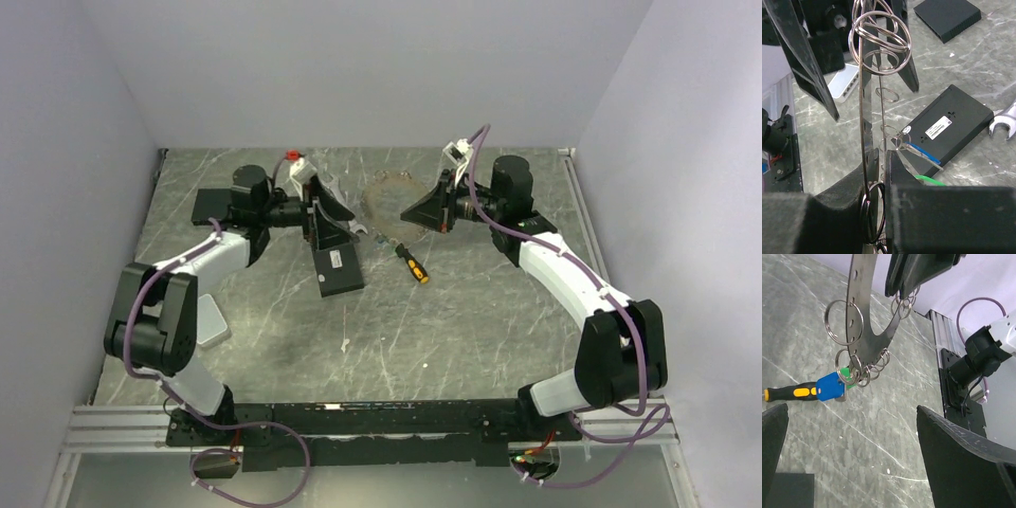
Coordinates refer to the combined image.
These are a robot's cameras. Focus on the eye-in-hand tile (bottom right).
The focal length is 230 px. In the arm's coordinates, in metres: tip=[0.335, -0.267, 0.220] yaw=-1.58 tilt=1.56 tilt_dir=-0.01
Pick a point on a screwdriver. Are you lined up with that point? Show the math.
Screwdriver: pixel (790, 393)
Spot straight below the gripper: (798, 480)
Gap right in the image ≈ -0.033 m
Gap up in the image ≈ 0.122 m
Image right, in the arm's axes = (cos(yaw), sin(yaw)) = (cos(-1.58), sin(-1.58)) = (-0.009, -1.000)
Image up, in the arm's axes = (-sin(yaw), cos(yaw)) = (1.000, -0.009)
Move = gap right × image right + gap up × image up = -0.033 × (-0.009, -1.000) + 0.122 × (1.000, -0.009) = (0.122, 0.032) m
Goal = tip + move = (0.335, -0.267) + (0.122, 0.032) = (0.457, -0.235) m
Distance to move = √(0.122² + 0.032²) = 0.126 m
Lined up (within 0.02 m)? 0.126 ≥ 0.02, so no
